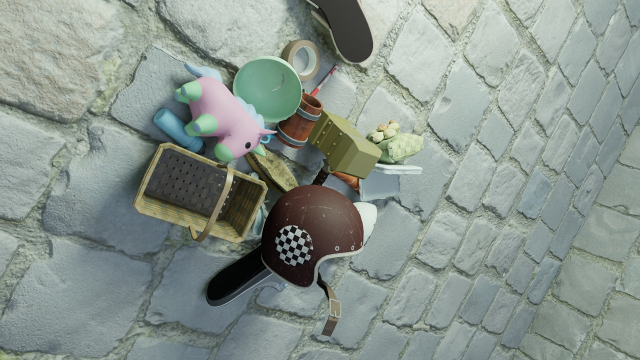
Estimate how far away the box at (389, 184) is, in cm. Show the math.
Edges: (358, 182), (421, 173)
Real span across the line of sight ≈ 18.4 cm
Span in pixels = √((421 - 358)² + (182 - 173)²) = 64 px
Focal length ≈ 460 px
Distance = focal length × real span / span in pixels = 460 × 18.4 / 64 = 132.2 cm
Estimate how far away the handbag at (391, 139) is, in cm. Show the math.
Edges: (378, 160), (423, 137)
Real span across the line of sight ≈ 14.4 cm
Span in pixels = √((423 - 378)² + (160 - 137)²) = 51 px
Distance = focal length × real span / span in pixels = 460 × 14.4 / 51 = 129.9 cm
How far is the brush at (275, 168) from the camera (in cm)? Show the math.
Edges: (259, 145), (290, 189)
Real span across the line of sight ≈ 13.2 cm
Span in pixels = √((290 - 259)² + (189 - 145)²) = 54 px
Distance = focal length × real span / span in pixels = 460 × 13.2 / 54 = 112.4 cm
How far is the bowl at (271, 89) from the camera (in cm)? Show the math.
Edges: (243, 65), (295, 111)
Real span across the line of sight ≈ 15.4 cm
Span in pixels = √((295 - 243)² + (111 - 65)²) = 69 px
Distance = focal length × real span / span in pixels = 460 × 15.4 / 69 = 102.7 cm
